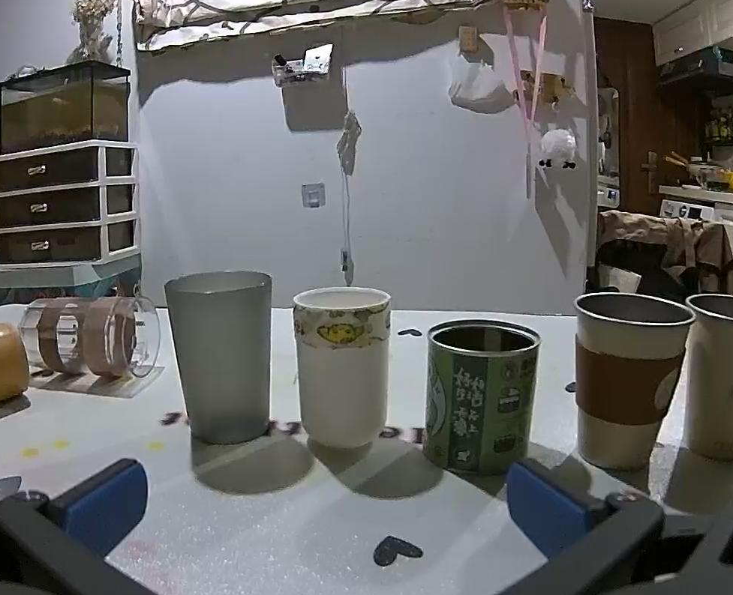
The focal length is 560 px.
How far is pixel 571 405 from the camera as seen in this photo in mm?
429

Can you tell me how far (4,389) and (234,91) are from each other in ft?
3.41

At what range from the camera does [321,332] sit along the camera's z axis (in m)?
0.34

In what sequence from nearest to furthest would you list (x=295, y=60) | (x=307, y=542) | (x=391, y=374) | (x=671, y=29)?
1. (x=307, y=542)
2. (x=391, y=374)
3. (x=295, y=60)
4. (x=671, y=29)

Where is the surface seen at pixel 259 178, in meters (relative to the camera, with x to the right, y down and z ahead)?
(-0.256, -0.289, 1.310)

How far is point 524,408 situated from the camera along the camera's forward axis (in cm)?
33.0

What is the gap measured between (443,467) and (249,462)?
0.412ft

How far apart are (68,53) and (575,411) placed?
4.954ft

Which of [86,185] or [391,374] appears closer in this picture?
[391,374]

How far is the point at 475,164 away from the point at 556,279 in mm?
332

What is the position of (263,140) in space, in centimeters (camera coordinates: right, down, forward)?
(-24.2, -37.8, 128.7)

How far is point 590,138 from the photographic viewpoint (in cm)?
120.1

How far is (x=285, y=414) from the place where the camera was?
1.391 ft

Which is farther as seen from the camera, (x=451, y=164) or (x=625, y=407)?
(x=451, y=164)

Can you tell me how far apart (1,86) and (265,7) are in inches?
27.54

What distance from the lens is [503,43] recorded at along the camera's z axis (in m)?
1.17

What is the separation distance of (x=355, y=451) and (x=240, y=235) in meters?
1.06

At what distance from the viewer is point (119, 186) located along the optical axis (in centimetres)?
123.9

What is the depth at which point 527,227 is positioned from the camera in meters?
1.26

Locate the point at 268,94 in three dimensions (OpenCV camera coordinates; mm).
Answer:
(-227, -488, 1261)

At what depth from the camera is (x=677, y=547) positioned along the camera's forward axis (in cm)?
7.7

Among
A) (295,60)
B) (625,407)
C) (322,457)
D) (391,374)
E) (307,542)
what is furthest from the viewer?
(295,60)
